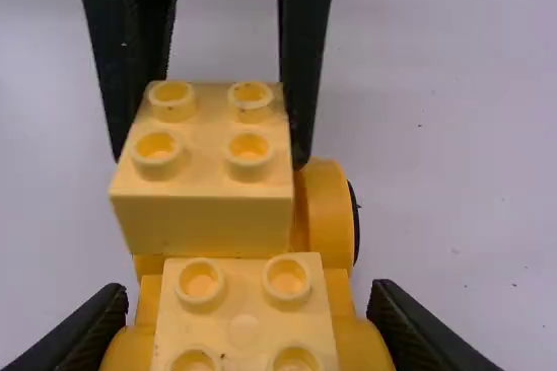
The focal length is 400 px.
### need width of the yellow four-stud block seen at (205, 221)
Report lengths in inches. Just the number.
1.3

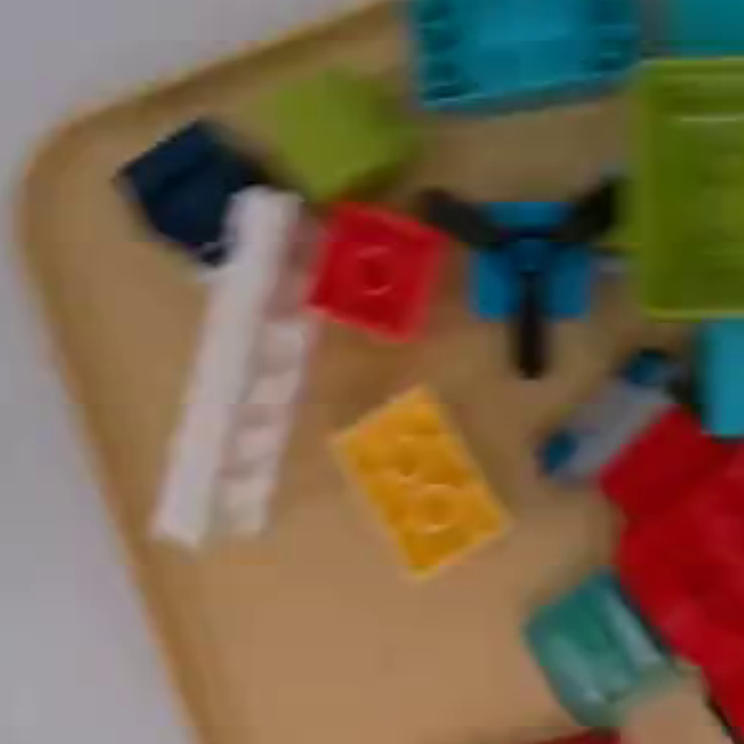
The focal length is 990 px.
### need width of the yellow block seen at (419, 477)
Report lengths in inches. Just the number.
1.3

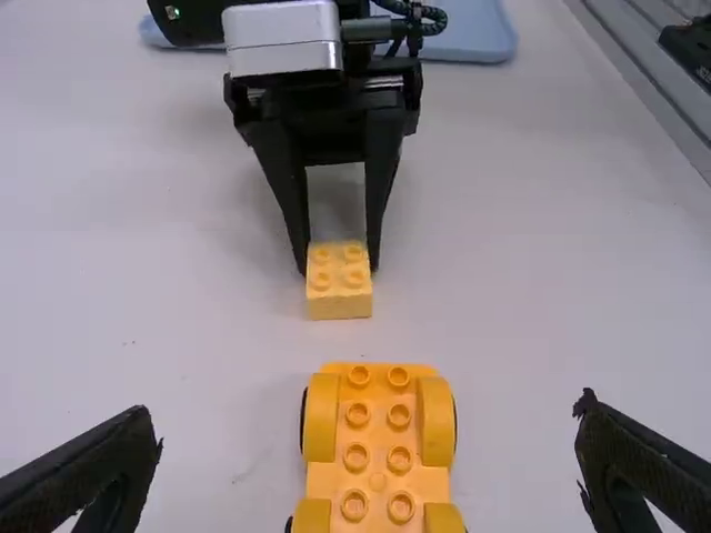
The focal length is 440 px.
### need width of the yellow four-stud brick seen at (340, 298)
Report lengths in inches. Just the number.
1.2

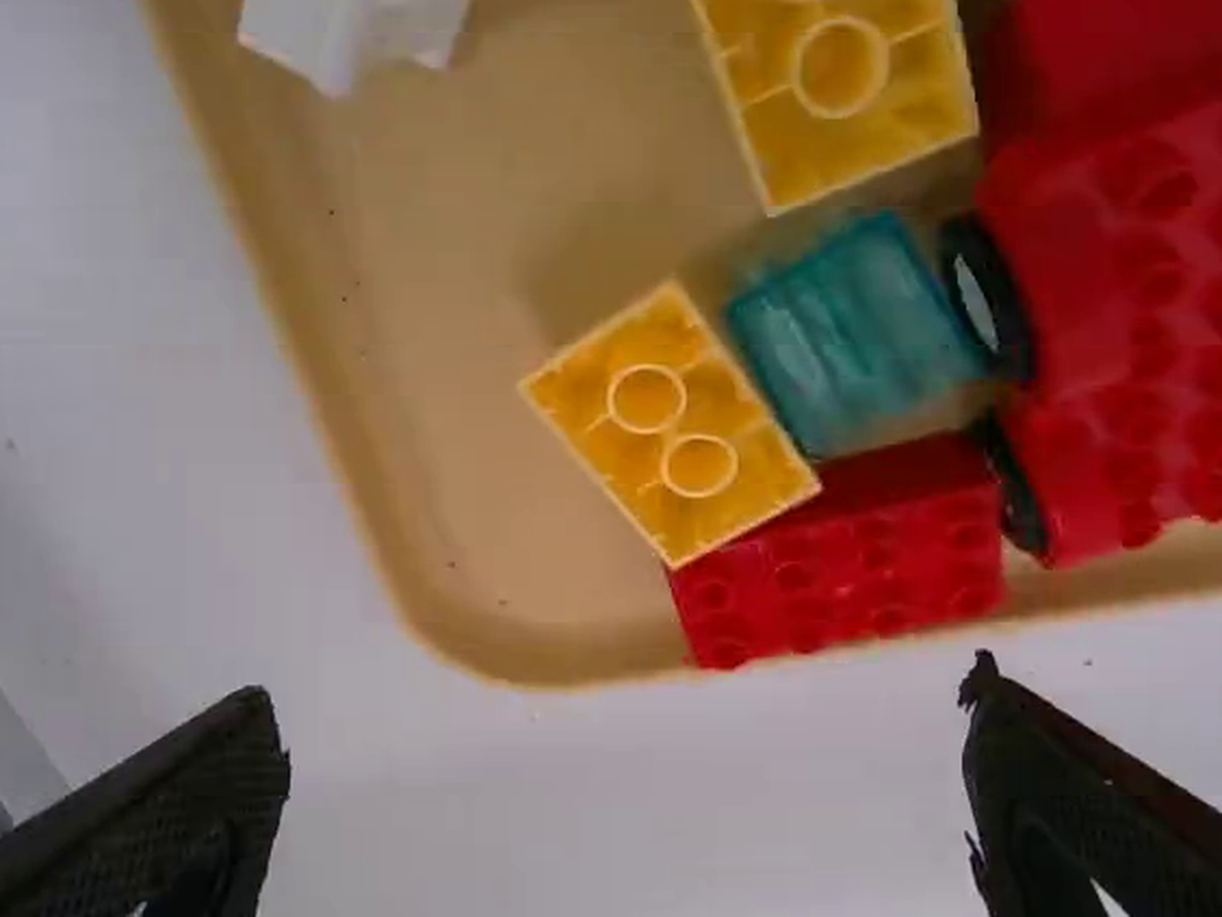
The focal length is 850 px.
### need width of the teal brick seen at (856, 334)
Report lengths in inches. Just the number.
1.4

